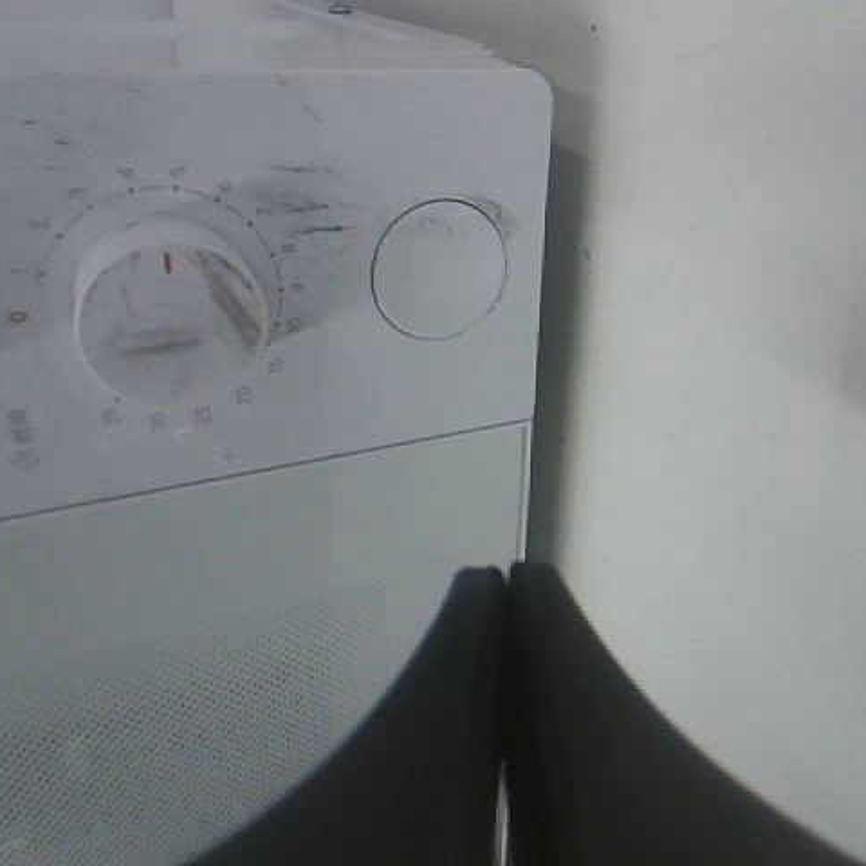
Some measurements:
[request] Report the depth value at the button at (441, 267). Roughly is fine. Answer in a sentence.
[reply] Relative to the camera, the button at (441, 267) sits at a depth of 0.22 metres.
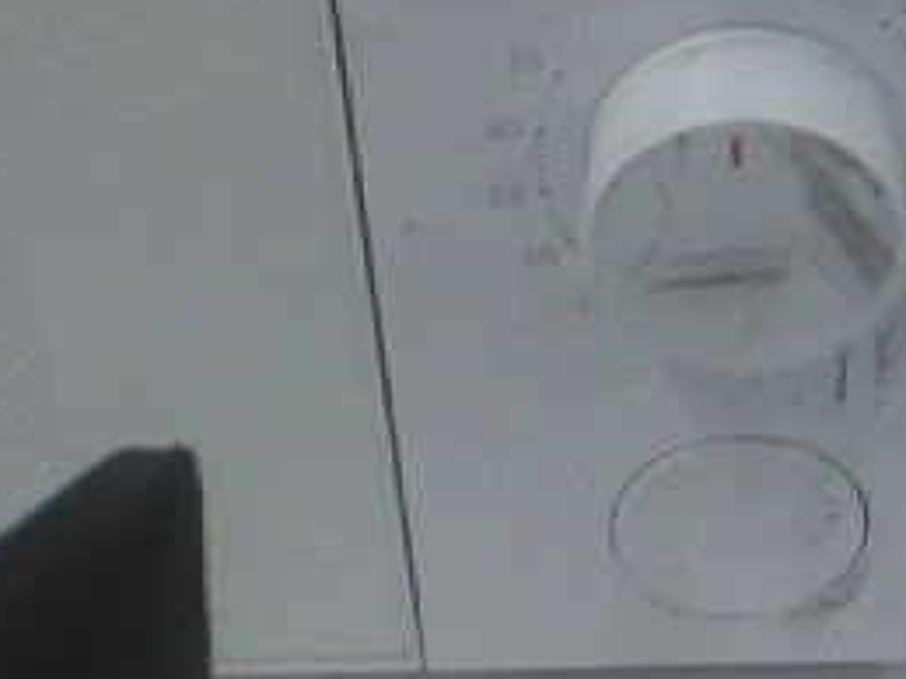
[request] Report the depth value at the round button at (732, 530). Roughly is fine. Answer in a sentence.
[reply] Relative to the camera, the round button at (732, 530) sits at a depth of 0.24 metres.
